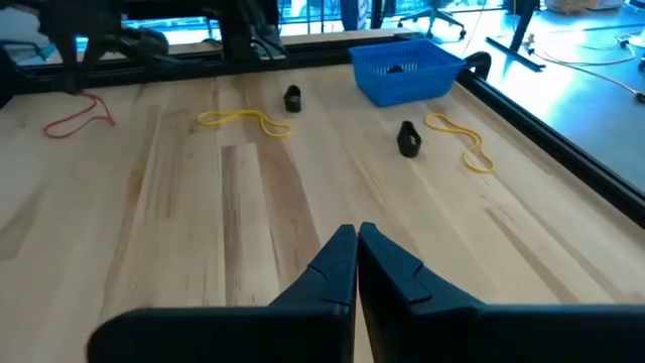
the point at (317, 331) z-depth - 0.034 m
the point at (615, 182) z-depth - 0.356 m
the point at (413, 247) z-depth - 0.307 m
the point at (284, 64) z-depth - 0.601 m
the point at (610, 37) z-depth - 3.187 m
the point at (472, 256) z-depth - 0.300 m
